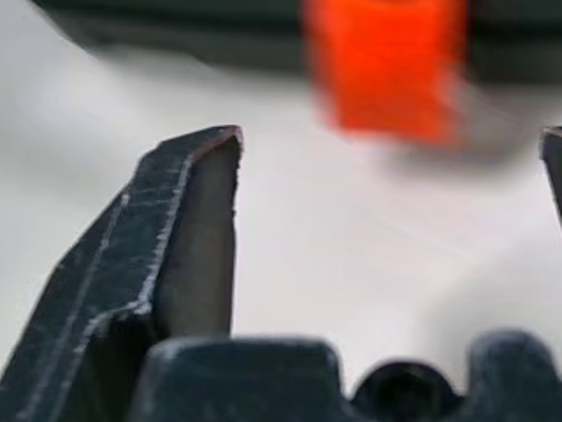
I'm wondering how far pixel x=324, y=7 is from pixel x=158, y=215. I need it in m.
about 0.071 m
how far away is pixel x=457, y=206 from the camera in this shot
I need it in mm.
about 150 mm
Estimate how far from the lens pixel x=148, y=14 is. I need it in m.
about 0.183 m
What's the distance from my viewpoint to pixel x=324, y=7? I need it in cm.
about 12.8 cm
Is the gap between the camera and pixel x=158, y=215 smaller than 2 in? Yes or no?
no
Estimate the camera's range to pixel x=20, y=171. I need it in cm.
about 19.1 cm
